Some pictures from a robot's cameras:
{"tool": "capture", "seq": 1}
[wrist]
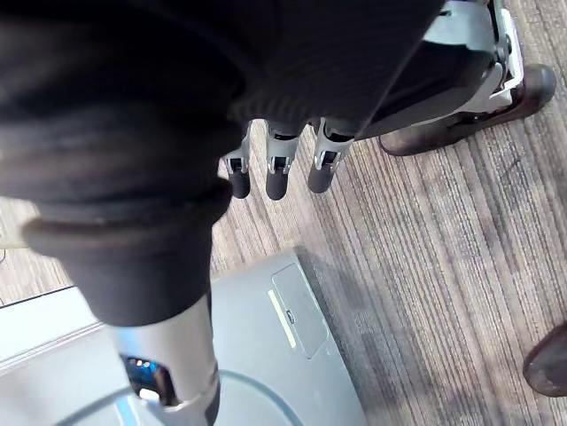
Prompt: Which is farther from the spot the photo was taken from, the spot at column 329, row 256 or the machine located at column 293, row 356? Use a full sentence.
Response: Out of the spot at column 329, row 256 and the machine located at column 293, row 356, the one further from the camera is the spot at column 329, row 256.

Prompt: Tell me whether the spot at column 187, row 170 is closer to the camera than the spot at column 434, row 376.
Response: Yep

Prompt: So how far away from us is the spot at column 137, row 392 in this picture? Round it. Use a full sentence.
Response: The range from the camera to the spot at column 137, row 392 is 7 cm.

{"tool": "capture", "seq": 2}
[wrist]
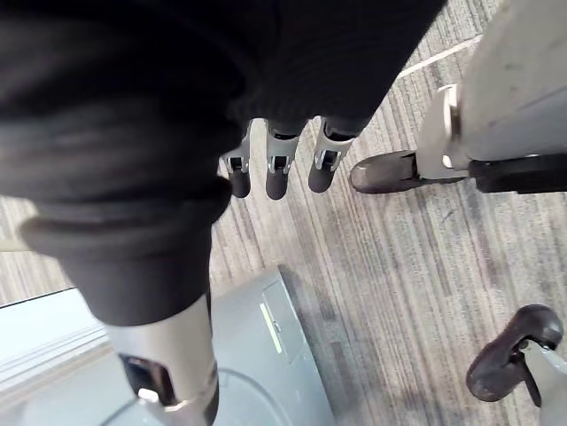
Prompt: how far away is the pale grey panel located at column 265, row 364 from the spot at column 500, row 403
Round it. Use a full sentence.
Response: Between the spot at column 500, row 403 and the pale grey panel located at column 265, row 364, the distance is 43 cm.

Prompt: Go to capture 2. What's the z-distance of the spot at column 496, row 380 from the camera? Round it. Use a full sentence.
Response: The spot at column 496, row 380 is at a depth of 45 cm.

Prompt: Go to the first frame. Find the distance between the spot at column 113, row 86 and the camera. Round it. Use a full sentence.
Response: As far as I can tell, the spot at column 113, row 86 is 4 cm from the camera.

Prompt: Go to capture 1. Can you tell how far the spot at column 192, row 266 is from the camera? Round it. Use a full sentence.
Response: The camera sees the spot at column 192, row 266 at a depth of 6 cm.

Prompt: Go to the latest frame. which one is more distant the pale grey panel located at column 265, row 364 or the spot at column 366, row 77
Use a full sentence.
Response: Out of the pale grey panel located at column 265, row 364 and the spot at column 366, row 77, the one further from the camera is the pale grey panel located at column 265, row 364.

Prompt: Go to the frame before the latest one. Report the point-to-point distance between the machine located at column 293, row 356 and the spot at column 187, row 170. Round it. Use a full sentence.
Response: The 3D distance between the machine located at column 293, row 356 and the spot at column 187, row 170 comes to 40 cm.

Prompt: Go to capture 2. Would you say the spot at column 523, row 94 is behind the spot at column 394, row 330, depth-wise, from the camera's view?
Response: Nope

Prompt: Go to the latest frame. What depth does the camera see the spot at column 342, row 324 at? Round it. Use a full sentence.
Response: The camera sees the spot at column 342, row 324 at a depth of 56 cm.

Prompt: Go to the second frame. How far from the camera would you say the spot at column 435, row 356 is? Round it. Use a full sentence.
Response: The spot at column 435, row 356 has a depth from the camera of 50 cm.

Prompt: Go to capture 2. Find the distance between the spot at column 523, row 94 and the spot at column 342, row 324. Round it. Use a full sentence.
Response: The vector from the spot at column 523, row 94 to the spot at column 342, row 324 has a length of 51 cm.

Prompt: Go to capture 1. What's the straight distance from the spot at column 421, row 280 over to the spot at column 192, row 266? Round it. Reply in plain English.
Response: Straight-line distance, the spot at column 421, row 280 to the spot at column 192, row 266: 44 cm.

